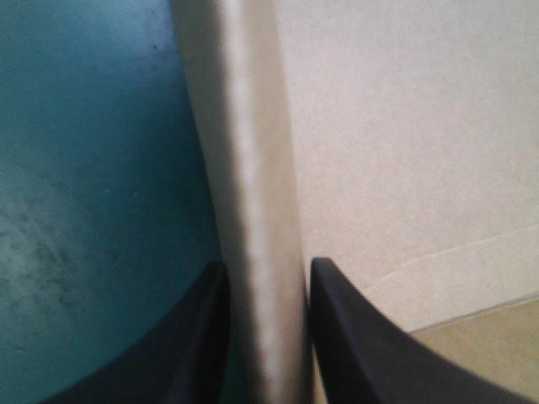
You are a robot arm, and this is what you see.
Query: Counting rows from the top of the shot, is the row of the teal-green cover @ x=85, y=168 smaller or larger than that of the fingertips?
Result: smaller
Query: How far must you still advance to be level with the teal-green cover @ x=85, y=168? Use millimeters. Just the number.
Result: 52
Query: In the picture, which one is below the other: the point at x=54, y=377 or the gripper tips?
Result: the point at x=54, y=377
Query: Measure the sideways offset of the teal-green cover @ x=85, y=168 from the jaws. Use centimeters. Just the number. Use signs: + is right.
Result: -7.1
